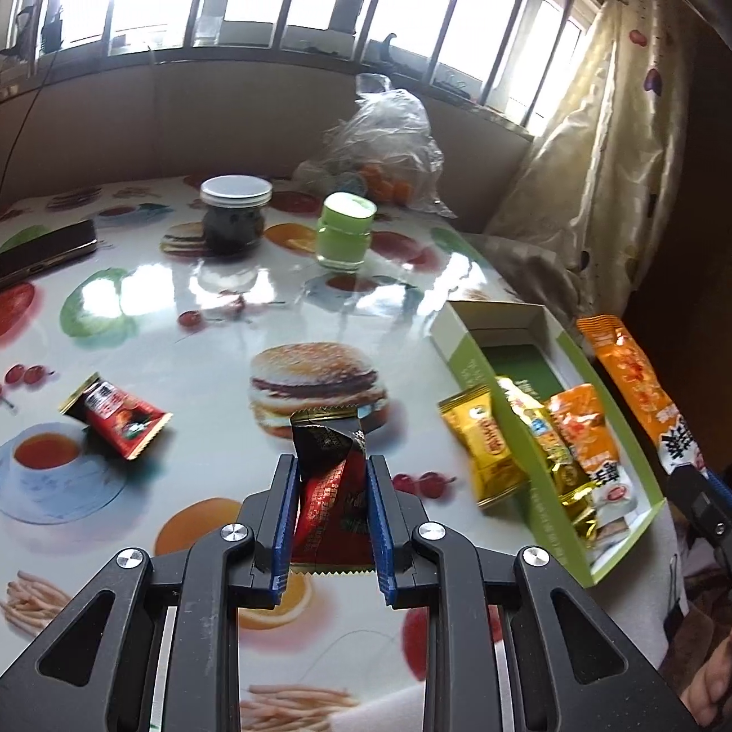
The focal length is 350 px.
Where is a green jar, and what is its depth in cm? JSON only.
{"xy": [346, 231], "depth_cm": 30.0}
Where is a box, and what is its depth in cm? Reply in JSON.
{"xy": [517, 417], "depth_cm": 20.2}
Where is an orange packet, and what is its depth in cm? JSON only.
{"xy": [590, 445], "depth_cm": 21.5}
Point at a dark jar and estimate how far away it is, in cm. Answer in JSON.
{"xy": [235, 220], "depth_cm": 30.0}
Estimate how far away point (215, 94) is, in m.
0.379
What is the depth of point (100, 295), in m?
0.243
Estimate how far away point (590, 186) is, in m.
0.442
